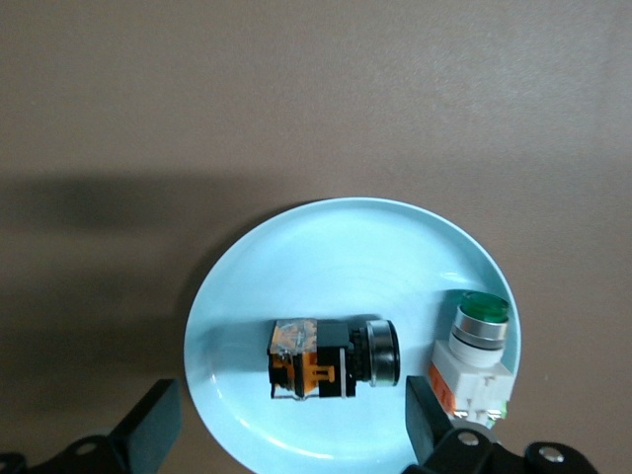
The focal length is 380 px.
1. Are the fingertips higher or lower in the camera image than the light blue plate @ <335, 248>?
In the camera image, the fingertips appear lower than the light blue plate @ <335, 248>.
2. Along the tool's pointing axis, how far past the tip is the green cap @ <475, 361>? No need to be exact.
Estimated 3 cm.
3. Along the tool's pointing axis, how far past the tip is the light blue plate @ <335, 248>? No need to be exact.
Estimated 5 cm.
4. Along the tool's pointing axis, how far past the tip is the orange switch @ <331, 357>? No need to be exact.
Estimated 3 cm.
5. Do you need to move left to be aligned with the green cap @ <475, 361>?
no
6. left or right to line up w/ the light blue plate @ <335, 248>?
Pretty sure it's right.
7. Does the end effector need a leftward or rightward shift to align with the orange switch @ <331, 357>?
Right, as far as I can tell.
